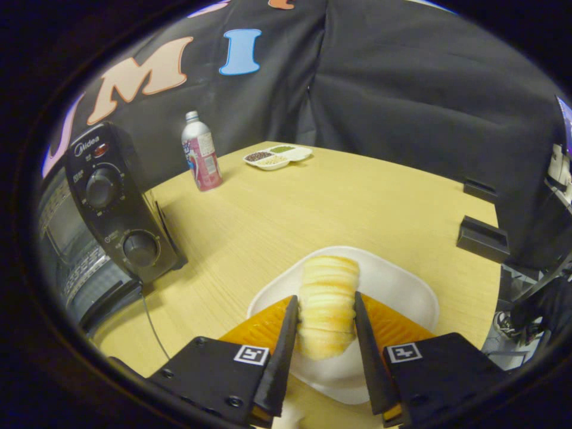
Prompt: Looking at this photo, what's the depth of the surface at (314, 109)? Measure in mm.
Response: 792 mm.

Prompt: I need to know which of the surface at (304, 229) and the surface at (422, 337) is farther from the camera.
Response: The surface at (304, 229).

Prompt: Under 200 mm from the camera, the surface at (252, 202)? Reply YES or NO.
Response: NO.

